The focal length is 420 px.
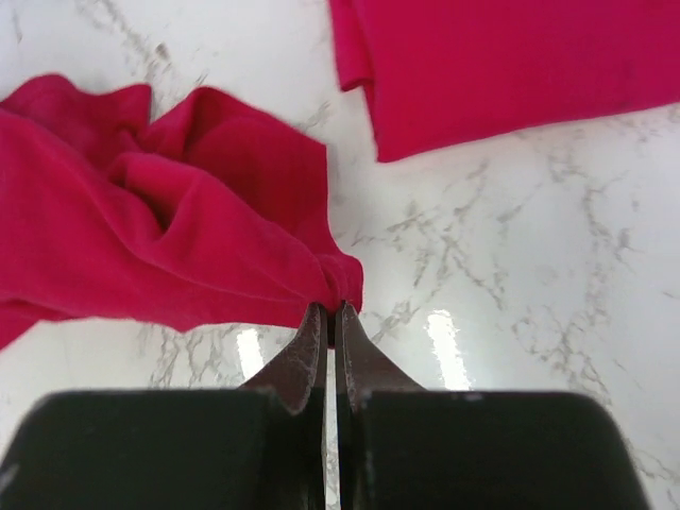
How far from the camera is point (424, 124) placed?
0.784 feet

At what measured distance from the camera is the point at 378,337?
257mm

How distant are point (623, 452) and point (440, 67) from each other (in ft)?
0.79

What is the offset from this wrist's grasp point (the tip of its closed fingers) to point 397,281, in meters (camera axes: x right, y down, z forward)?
(0.039, -0.005, 0.110)

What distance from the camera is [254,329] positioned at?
0.879ft

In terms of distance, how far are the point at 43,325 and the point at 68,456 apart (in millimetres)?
320

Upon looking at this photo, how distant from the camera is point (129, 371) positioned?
0.28 m

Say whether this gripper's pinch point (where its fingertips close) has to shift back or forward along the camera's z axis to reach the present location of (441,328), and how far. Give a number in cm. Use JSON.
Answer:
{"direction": "forward", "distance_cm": 10.3}

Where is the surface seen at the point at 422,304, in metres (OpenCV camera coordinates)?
(0.052, 0.030, 0.255)

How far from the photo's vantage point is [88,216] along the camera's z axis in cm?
22.9

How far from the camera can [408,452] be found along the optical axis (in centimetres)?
3.1

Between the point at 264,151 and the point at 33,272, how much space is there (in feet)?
0.49

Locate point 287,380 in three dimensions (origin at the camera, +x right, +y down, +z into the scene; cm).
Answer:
(-1.0, 2.4, 8.1)

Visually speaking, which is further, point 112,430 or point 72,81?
point 72,81

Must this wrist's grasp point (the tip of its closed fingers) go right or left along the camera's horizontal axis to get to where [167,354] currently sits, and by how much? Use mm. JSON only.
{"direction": "left", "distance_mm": 111}

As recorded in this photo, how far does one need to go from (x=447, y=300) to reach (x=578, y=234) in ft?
0.29

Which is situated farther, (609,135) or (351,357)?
(609,135)

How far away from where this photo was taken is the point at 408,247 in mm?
260

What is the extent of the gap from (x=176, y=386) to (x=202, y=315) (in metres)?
0.07

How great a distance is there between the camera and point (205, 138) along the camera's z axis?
0.894 ft

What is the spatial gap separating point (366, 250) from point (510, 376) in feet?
0.38

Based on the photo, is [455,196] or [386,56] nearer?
[386,56]

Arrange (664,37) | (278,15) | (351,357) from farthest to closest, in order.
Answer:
(278,15) → (664,37) → (351,357)

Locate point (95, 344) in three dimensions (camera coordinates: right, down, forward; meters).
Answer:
(-0.166, 0.061, 0.282)

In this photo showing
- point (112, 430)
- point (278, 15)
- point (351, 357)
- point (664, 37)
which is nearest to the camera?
point (112, 430)

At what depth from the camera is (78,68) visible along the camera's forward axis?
307 mm

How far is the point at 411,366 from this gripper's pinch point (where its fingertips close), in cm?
12.2
